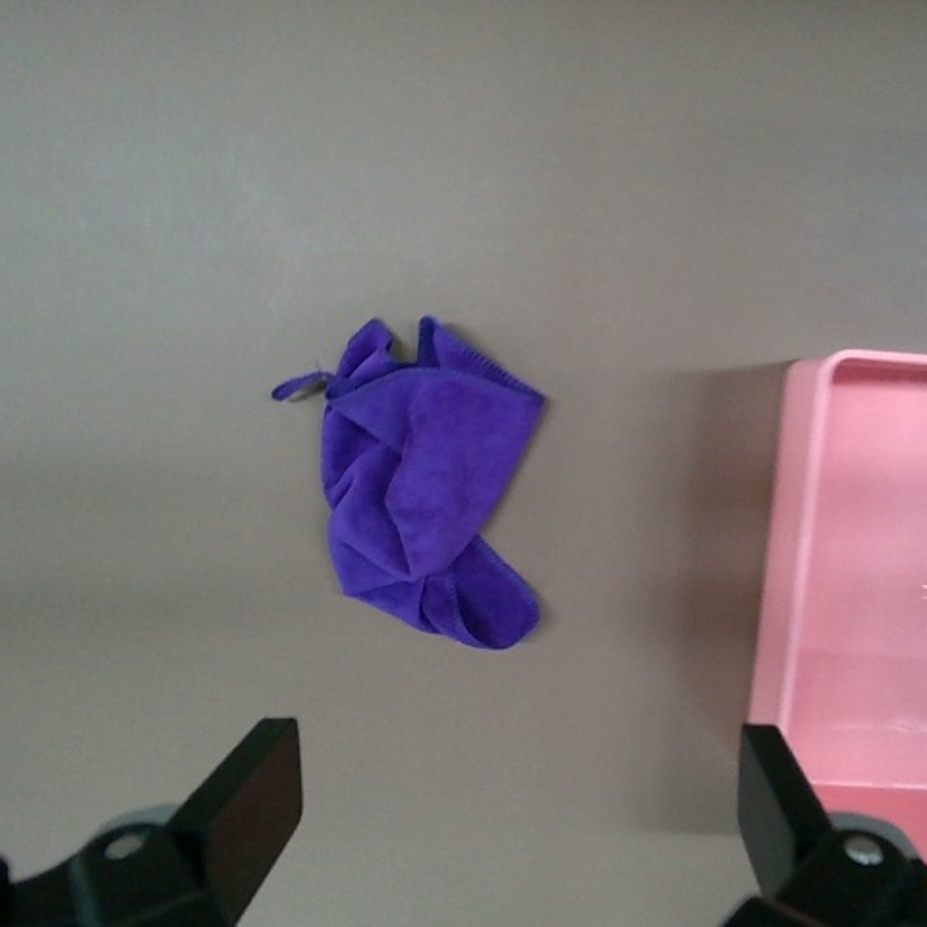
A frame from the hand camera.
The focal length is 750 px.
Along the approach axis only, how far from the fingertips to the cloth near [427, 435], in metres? 0.301 m.
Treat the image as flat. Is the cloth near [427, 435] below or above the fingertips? Above.
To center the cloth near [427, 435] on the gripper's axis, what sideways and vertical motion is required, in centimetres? Left 7.7 cm, up 4.4 cm.
